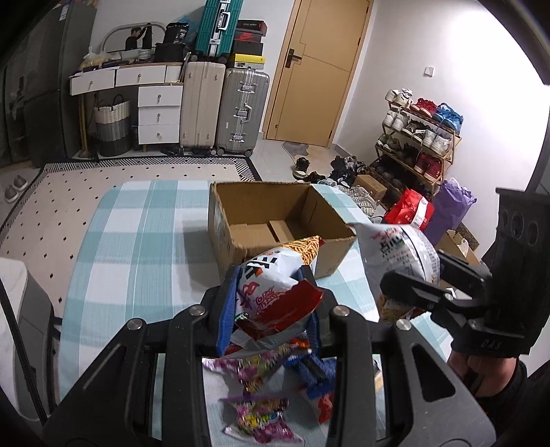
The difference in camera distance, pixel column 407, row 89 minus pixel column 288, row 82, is -0.64 metres.
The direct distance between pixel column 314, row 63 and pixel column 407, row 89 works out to 1.14 metres.
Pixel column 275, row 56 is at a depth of 1.84 metres.
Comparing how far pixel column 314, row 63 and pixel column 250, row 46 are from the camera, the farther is pixel column 314, row 63.
